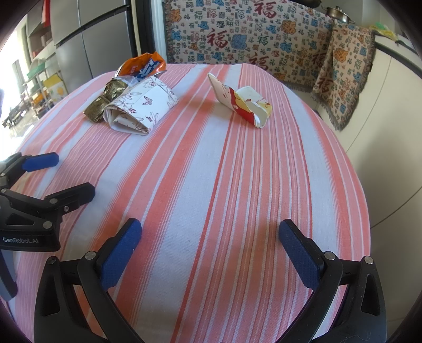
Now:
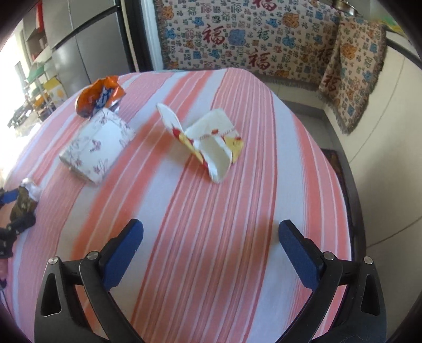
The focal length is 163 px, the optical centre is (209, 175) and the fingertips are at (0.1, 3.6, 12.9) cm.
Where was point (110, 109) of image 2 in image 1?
[156, 78]
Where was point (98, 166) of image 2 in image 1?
[150, 117]
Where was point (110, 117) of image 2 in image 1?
[158, 83]
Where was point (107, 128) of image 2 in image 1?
[156, 90]
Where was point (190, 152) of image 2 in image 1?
[234, 110]
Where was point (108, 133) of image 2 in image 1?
[157, 94]
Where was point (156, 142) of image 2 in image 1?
[198, 106]
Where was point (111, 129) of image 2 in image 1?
[159, 92]
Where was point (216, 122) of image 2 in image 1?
[248, 94]
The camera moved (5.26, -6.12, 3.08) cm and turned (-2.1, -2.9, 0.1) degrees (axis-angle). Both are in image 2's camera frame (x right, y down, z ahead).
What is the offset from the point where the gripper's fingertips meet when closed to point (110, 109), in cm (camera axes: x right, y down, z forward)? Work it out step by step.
Match in image 1: (156, 78)
Lens distortion: too large to triangulate
Depth: about 15.7 cm
Right of the camera: about -11.7 cm
Down from the camera: about -7.9 cm
Offset = (right, down, depth) - fingertips = (-11.7, -7.9, 15.7) - (0.1, 3.6, 12.9) = (-11.8, -11.5, 2.8) cm
Between the fingers? no
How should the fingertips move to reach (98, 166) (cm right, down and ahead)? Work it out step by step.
Match in image 1: (150, 117)
Lens distortion: too large to triangulate
Depth: about 13.8 cm
Right of the camera: about -11.2 cm
Down from the camera: about -0.9 cm
Offset = (right, down, depth) - fingertips = (-11.2, -0.9, 13.8) - (0.1, 3.6, 12.9) = (-11.3, -4.5, 0.9) cm
Between the fingers? no
